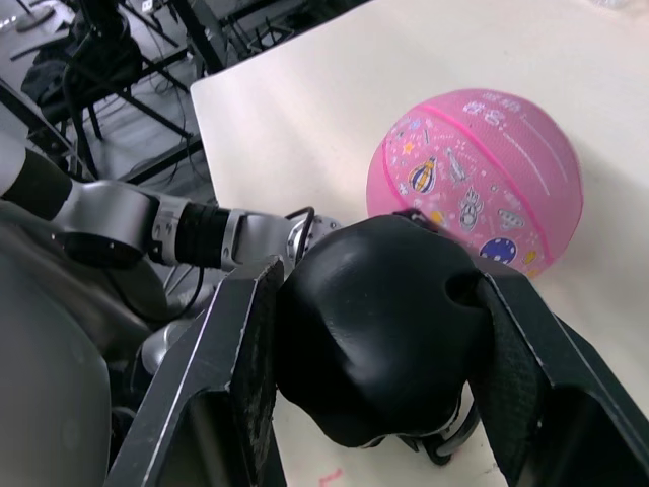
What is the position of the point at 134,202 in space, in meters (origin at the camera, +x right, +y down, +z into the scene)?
(-0.172, -0.033, 0.358)

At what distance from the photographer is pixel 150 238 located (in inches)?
13.96

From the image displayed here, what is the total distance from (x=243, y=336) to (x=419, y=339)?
30 mm

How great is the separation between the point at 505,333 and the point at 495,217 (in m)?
0.23

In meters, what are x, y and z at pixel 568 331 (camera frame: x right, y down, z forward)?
(0.039, 0.015, 0.064)

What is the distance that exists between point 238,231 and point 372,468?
0.24 meters

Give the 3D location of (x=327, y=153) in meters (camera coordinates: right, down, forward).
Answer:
(0.003, -0.121, 0.567)

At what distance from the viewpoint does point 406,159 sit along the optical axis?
303 mm

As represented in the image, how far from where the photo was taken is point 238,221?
0.37m

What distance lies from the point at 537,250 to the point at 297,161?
0.36 m

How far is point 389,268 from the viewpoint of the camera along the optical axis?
7.8cm

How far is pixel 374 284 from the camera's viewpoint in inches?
3.00

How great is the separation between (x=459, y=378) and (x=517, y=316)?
15mm

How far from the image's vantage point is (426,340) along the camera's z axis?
0.229 feet

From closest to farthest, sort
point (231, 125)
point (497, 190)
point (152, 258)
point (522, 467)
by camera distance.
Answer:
point (522, 467) → point (497, 190) → point (152, 258) → point (231, 125)

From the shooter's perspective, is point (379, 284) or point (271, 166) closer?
point (379, 284)

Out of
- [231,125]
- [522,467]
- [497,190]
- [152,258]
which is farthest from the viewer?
[231,125]

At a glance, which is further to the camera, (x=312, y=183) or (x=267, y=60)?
(x=267, y=60)

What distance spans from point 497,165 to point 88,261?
34.3 cm

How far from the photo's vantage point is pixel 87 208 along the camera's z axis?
341 mm

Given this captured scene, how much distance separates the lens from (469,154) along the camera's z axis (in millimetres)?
279

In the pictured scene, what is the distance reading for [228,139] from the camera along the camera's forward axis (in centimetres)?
65.5

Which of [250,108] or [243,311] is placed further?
[250,108]
